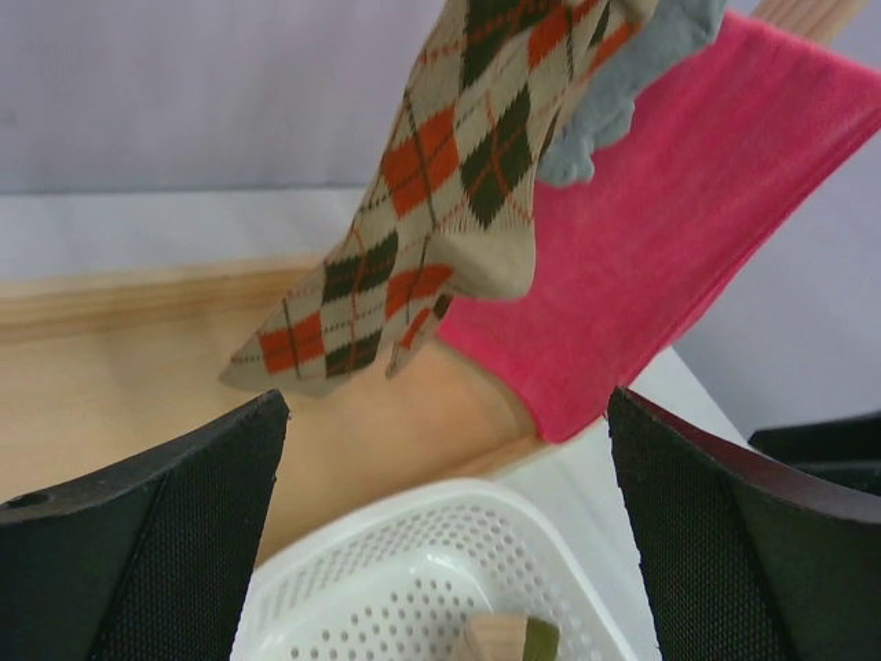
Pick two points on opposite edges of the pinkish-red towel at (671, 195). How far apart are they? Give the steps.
Physical size ≈ 33.4 cm
Opposite edges: (497, 375), (815, 49)
Apparent size = √((815 − 497)² + (375 − 49)²) = 455 px
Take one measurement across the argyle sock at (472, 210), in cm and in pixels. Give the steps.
Physical size ≈ 8.0 cm
Opposite edges: (382, 156), (534, 248)
Apparent size = √((534 − 382)² + (248 − 156)²) = 178 px
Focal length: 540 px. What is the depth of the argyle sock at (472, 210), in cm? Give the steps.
Depth = focal length × physical size / apparent size = 540 × 8.0 / 178 = 24.3 cm
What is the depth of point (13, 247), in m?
0.414
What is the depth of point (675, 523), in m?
0.104
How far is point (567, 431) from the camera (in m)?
0.451
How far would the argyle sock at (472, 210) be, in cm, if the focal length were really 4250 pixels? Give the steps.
Depth = focal length × physical size / apparent size = 4250 × 8.0 / 178 = 191.0 cm
